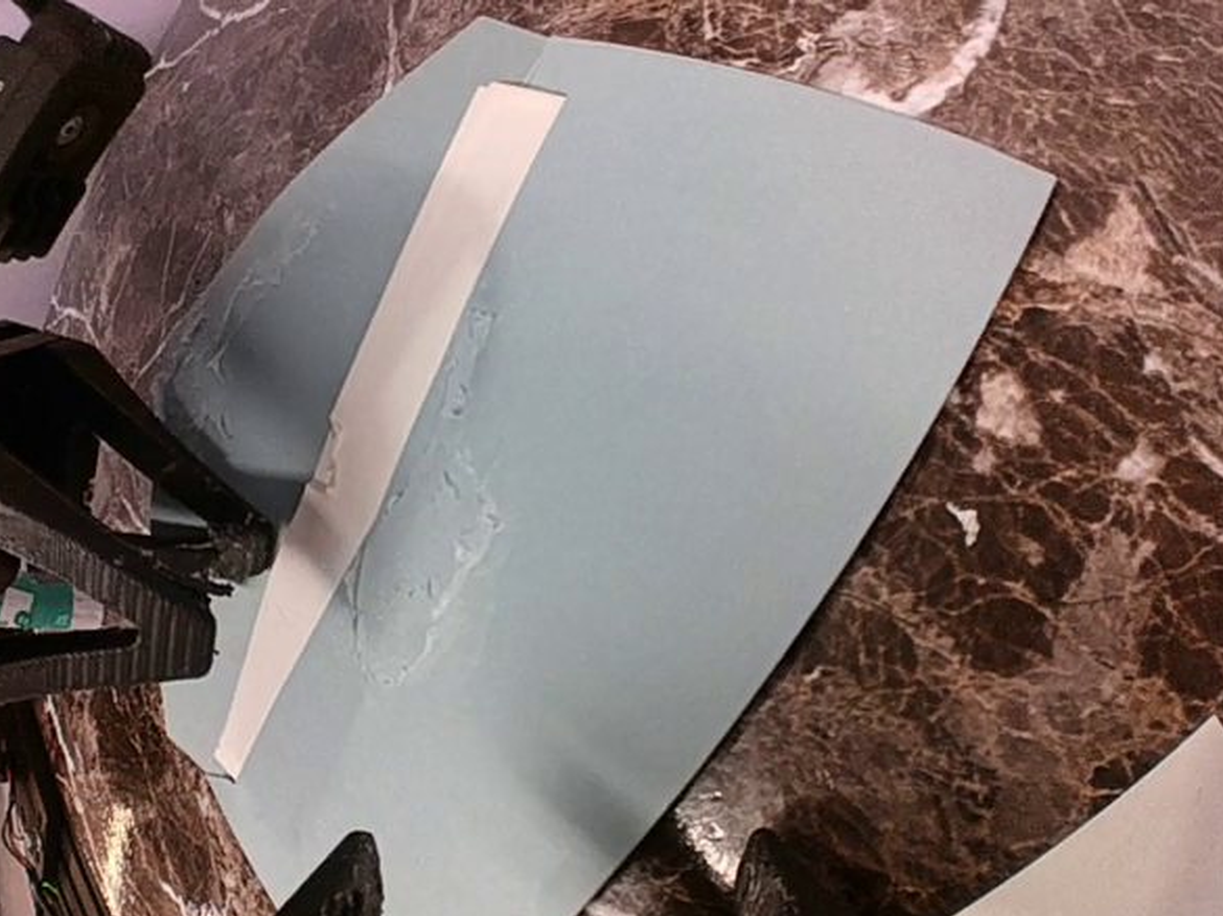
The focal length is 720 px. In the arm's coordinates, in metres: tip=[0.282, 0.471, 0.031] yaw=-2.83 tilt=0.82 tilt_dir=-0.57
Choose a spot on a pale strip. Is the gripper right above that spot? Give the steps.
Pale strip: at (504, 126)
Spot straight below the gripper: (619, 837)
Offset right in the image ≈ -0.024 m
Offset up in the image ≈ 0.139 m
Image right, in the arm's axes = (cos(yaw), sin(yaw)) = (cos(-2.83), sin(-2.83)) = (-0.952, -0.307)
Image up, in the arm's axes = (-sin(yaw), cos(yaw)) = (0.307, -0.952)
Move = offset right · image right + offset up · image up = -0.024 · (-0.952, -0.307) + 0.139 · (0.307, -0.952) = (0.066, -0.125) m
New position = tip + move = (0.282, 0.471) + (0.066, -0.125) = (0.348, 0.346) m
Distance to move = √(0.066² + (-0.125)²) = 0.141 m
Lined up (within 0.02 m)? 0.141 ≥ 0.02, so no
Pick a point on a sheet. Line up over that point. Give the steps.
Sheet: at (747, 272)
Spot straight below the gripper: (619, 837)
Offset right in the image ≈ 0.025 m
Offset up in the image ≈ 0.088 m
Image right, in the arm's axes = (cos(yaw), sin(yaw)) = (cos(-2.83), sin(-2.83)) = (-0.952, -0.307)
Image up, in the arm's axes = (-sin(yaw), cos(yaw)) = (0.307, -0.952)
Move = offset right · image right + offset up · image up = 0.025 · (-0.952, -0.307) + 0.088 · (0.307, -0.952) = (0.003, -0.091) m
New position = tip + move = (0.282, 0.471) + (0.003, -0.091) = (0.285, 0.380) m
Distance to move = √(0.003² + (-0.091)²) = 0.091 m
Lined up before the move (within 0.02 m)? 0.091 ≥ 0.02, so no
